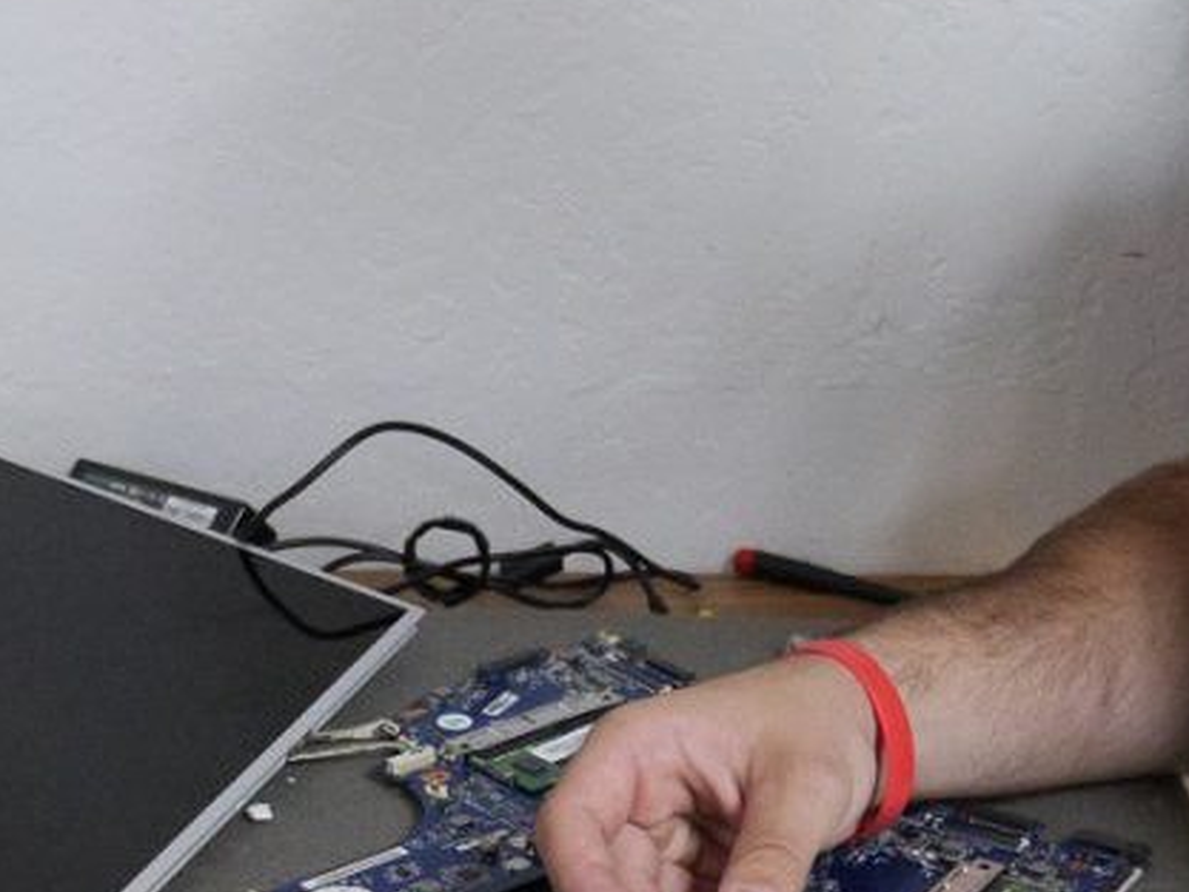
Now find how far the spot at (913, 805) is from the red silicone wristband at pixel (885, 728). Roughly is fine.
About 4cm.
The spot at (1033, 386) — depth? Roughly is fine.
137cm, roughly.
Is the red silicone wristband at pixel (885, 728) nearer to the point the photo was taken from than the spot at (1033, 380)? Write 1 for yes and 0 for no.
1
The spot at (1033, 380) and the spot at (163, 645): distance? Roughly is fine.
It comes to 44cm.
